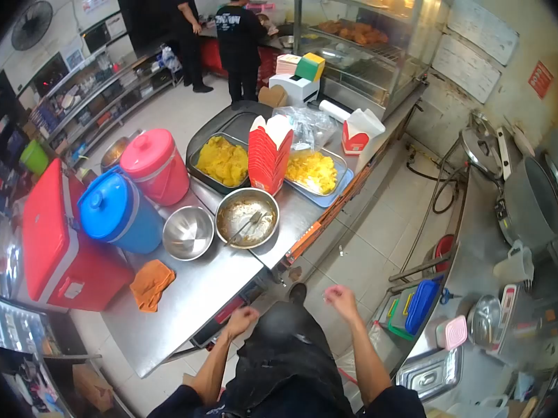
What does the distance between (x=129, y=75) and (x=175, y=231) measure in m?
3.06

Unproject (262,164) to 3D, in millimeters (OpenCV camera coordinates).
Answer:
(-50, -135, 647)

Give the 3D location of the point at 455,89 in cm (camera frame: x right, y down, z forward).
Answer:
(148.9, -101.8, 112.7)

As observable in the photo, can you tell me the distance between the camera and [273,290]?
1379 millimetres

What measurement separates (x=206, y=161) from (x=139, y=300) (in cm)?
61.5

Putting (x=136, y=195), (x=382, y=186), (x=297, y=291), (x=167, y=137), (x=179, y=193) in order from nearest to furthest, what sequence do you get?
(x=136, y=195) < (x=167, y=137) < (x=179, y=193) < (x=297, y=291) < (x=382, y=186)

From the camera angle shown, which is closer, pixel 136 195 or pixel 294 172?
pixel 136 195

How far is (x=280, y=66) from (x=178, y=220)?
35.16 inches

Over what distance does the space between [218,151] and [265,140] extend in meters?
0.38

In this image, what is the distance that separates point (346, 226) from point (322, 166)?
0.88m

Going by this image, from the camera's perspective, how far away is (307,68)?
2.778ft

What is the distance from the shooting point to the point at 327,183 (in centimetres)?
77.1

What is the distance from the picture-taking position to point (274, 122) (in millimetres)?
647

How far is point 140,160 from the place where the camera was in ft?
1.95

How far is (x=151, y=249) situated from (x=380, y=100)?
3.966ft

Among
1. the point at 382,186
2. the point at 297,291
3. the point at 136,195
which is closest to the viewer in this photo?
the point at 136,195

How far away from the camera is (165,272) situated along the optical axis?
2.139 ft

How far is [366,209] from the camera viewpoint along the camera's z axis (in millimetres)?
1614

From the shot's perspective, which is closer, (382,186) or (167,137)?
(167,137)

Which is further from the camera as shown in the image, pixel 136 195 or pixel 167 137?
pixel 167 137

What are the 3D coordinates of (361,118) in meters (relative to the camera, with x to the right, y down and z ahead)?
(0.299, -0.330, 0.689)

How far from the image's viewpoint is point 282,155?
0.62m

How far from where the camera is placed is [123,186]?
0.52 metres
